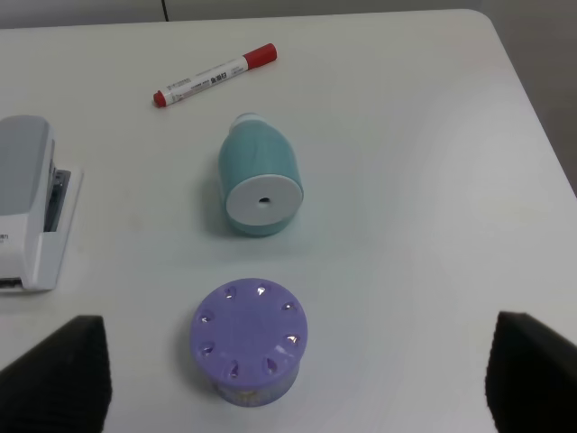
Measured point to point, the sharpener at column 260, row 176 and the stapler at column 26, row 217 are 17.3 centimetres apart.
The scene depth at the stapler at column 26, row 217 is 39.8 centimetres.
The scene depth at the sharpener at column 260, row 176 is 38.6 centimetres.
Of the two, point column 411, row 178 and point column 294, row 385, the one nearest the camera is point column 294, row 385.
Between point column 513, row 75 and point column 105, row 219, the one more in the foreground is point column 105, row 219.
